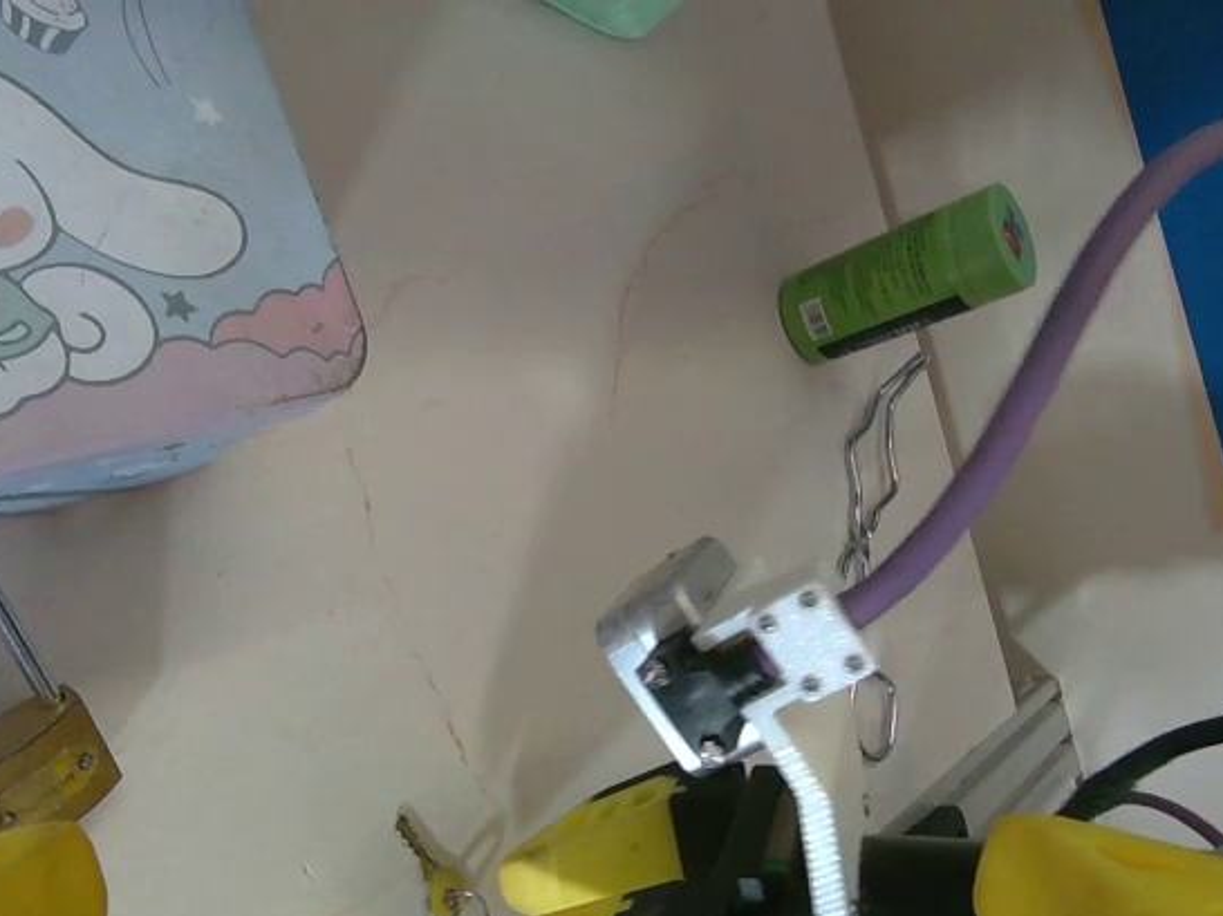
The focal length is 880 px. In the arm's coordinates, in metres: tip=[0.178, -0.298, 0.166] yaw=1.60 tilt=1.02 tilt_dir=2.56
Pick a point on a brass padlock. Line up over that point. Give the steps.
Brass padlock: at (36, 762)
Spot straight below the gripper: (93, 836)
Offset right in the picture ~ -0.019 m
Offset up in the picture ~ 0.015 m
Picture right, in the arm's axes = (cos(yaw), sin(yaw)) = (cos(1.60), sin(1.60)) = (-0.029, 1.000)
Picture up, in the arm's axes = (-sin(yaw), cos(yaw)) = (-1.000, -0.029)
Move = offset right * picture right + offset up * picture up = -0.019 * (-0.029, 1.000) + 0.015 * (-1.000, -0.029) = (-0.014, -0.019) m
Goal = tip + move = (0.178, -0.298) + (-0.014, -0.019) = (0.164, -0.317) m
Length of the move = sqrt((-0.014)**2 + (-0.019)**2) = 0.024 m
Lined up to begin with (within 0.02 m)? 0.024 >= 0.02, so no
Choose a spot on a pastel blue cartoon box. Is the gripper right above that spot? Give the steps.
Pastel blue cartoon box: at (77, 281)
Spot straight below the gripper: (93, 836)
Offset right in the picture ~ -0.038 m
Offset up in the picture ~ 0.090 m
Picture right, in the arm's axes = (cos(yaw), sin(yaw)) = (cos(1.60), sin(1.60)) = (-0.029, 1.000)
Picture up, in the arm's axes = (-sin(yaw), cos(yaw)) = (-1.000, -0.029)
Move = offset right * picture right + offset up * picture up = -0.038 * (-0.029, 1.000) + 0.090 * (-1.000, -0.029) = (-0.089, -0.041) m
Goal = tip + move = (0.178, -0.298) + (-0.089, -0.041) = (0.089, -0.339) m
Length of the move = sqrt((-0.089)**2 + (-0.041)**2) = 0.098 m
Lined up (within 0.02 m)? 0.098 >= 0.02, so no
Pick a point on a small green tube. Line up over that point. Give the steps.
Small green tube: at (962, 256)
Spot straight below the gripper: (93, 836)
Offset right in the picture ~ 0.298 m
Offset up in the picture ~ 0.236 m
Picture right, in the arm's axes = (cos(yaw), sin(yaw)) = (cos(1.60), sin(1.60)) = (-0.029, 1.000)
Picture up, in the arm's axes = (-sin(yaw), cos(yaw)) = (-1.000, -0.029)
Move = offset right * picture right + offset up * picture up = 0.298 * (-0.029, 1.000) + 0.236 * (-1.000, -0.029) = (-0.245, 0.291) m
Goal = tip + move = (0.178, -0.298) + (-0.245, 0.291) = (-0.067, -0.007) m
Length of the move = sqrt((-0.245)**2 + 0.291**2) = 0.380 m
Lined up to begin with (within 0.02 m)? 0.380 >= 0.02, so no
